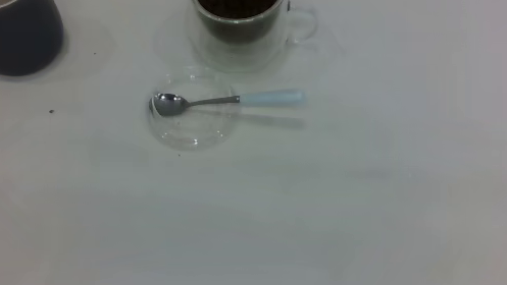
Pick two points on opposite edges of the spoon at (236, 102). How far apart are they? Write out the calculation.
Real size ≈ 14.5 cm
Opposite edges: (149, 105), (303, 101)
Size in pixels = √((303 - 149)² + (105 - 101)²) = 154 px
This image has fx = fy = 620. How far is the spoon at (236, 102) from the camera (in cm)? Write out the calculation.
Depth = focal length × real size / size in pixels = 620 × 14.5 / 154 = 58.4 cm
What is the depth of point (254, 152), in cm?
55.6
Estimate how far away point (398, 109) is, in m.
0.57
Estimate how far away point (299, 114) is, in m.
0.57
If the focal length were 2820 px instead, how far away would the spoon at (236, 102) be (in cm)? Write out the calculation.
Depth = focal length × real size / size in pixels = 2820 × 14.5 / 154 = 265.5 cm
